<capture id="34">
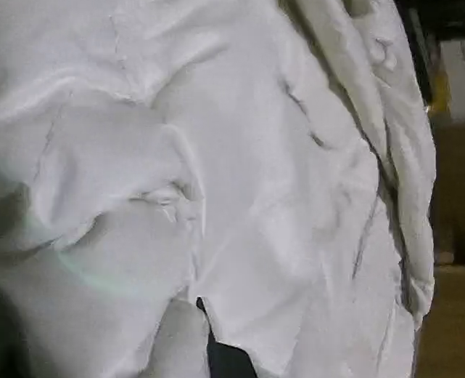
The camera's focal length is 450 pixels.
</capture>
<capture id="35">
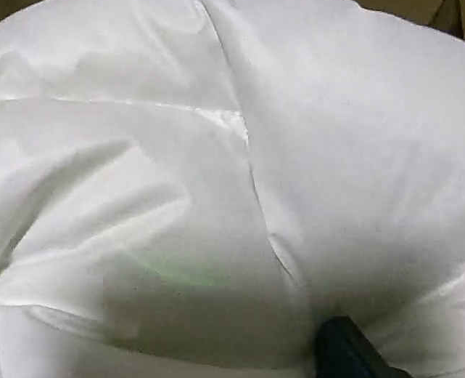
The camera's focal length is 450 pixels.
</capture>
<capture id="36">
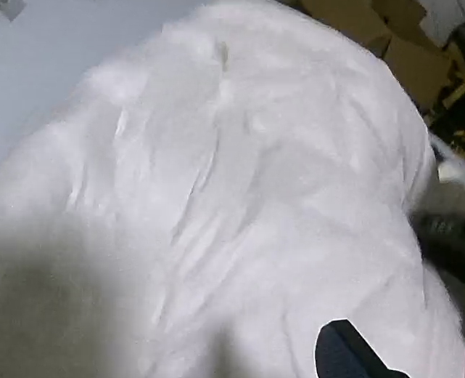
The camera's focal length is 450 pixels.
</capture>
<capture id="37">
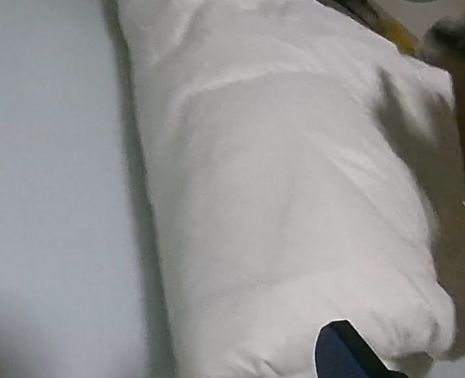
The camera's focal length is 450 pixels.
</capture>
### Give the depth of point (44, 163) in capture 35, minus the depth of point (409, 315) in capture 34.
-32.4 centimeters.

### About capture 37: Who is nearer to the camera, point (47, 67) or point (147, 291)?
Point (147, 291).

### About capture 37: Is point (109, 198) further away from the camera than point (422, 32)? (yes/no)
No.

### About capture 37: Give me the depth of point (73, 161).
25.2 centimeters.

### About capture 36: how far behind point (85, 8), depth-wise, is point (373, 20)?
80.2 centimeters.

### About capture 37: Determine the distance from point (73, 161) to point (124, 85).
10.4 centimeters.

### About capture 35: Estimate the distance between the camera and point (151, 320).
10.4 centimeters.

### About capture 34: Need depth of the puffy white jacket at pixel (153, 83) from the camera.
11.1 centimeters.

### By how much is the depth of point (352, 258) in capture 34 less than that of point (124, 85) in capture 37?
5.7 centimeters.

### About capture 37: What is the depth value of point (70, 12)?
35.6 centimeters.

